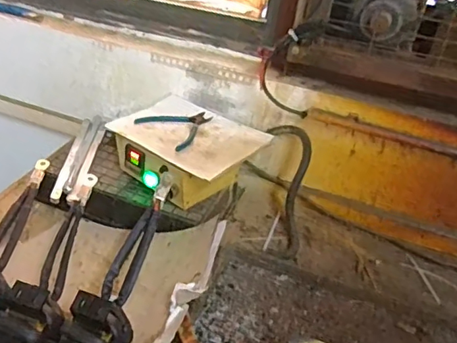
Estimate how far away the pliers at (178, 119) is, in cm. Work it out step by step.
Edges: (133, 123), (211, 117)
Real size across the view: about 15.0 cm
Apparent size = sqrt((211 - 133)^2 + (123 - 117)^2) = 78 px
Focal length: about 510 px
Distance = focal length * real size / apparent size = 510 * 15.0 / 78 = 98.1 cm
